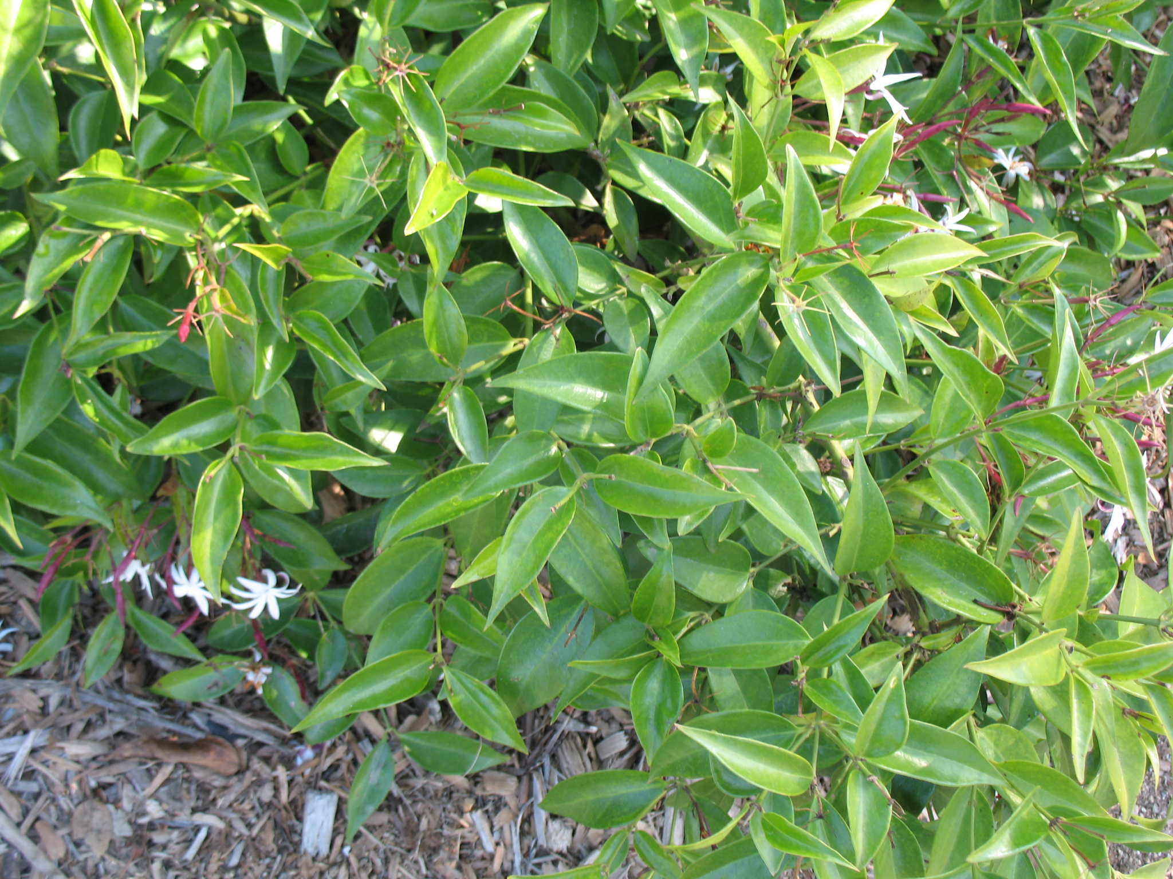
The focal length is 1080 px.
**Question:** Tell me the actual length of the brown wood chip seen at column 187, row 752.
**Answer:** 69 mm

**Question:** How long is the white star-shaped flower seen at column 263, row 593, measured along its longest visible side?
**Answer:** 34 mm

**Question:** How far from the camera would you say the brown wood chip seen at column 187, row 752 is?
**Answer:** 573 mm

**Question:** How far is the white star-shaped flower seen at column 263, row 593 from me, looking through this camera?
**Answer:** 509 mm

